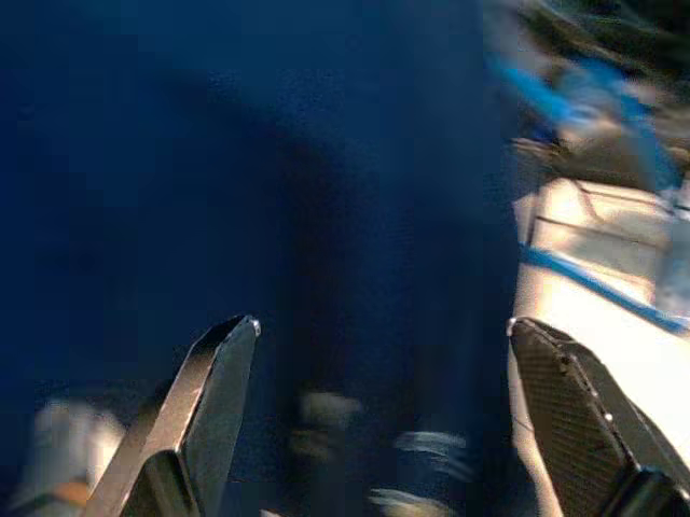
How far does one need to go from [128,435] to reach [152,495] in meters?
0.01

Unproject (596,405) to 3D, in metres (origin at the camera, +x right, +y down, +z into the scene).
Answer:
(0.044, 0.026, 0.076)

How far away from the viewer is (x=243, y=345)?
9.9 centimetres

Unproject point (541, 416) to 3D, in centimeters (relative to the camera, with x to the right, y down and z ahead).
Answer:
(4.3, 3.5, 9.5)

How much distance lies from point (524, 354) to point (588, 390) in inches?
1.04

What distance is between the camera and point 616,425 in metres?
0.07

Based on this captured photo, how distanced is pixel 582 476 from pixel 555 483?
0.035ft

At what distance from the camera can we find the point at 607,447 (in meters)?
0.07

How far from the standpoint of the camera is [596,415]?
7.5cm

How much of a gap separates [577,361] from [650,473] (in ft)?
0.08

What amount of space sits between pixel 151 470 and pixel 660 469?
78mm

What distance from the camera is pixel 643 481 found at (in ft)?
0.22

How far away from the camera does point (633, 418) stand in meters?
0.07

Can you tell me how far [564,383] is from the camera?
85 millimetres

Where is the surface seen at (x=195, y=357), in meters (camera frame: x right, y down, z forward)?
(-0.030, 0.019, 0.087)

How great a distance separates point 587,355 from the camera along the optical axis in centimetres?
8.7

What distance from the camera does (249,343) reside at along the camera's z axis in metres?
0.10
